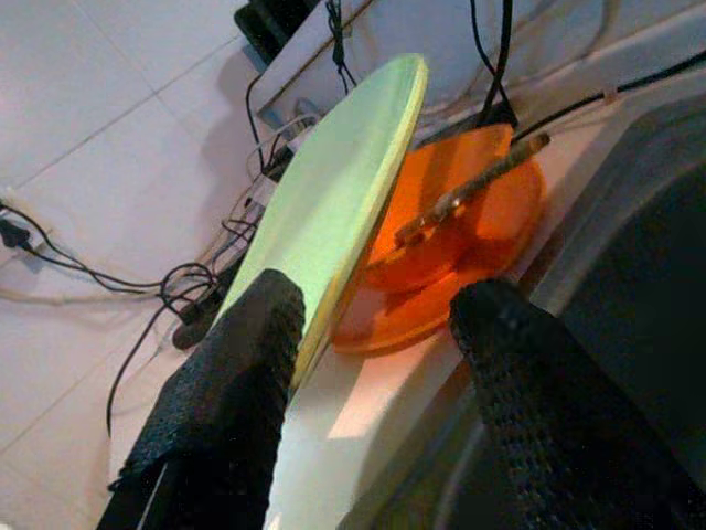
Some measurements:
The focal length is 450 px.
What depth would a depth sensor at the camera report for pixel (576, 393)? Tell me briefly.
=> Maybe 0.067m.
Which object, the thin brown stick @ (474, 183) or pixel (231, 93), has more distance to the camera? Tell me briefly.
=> Pixel (231, 93) is further.
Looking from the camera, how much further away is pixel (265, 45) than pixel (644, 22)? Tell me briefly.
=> The gap is 0.412m.
